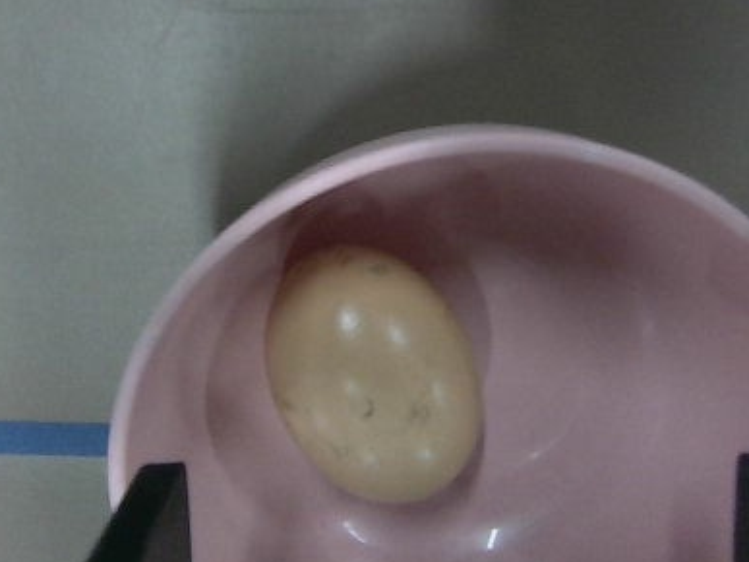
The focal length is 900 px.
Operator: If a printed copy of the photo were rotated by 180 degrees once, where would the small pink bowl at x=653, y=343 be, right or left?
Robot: left
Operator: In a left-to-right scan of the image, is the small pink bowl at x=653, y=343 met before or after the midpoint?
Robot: after
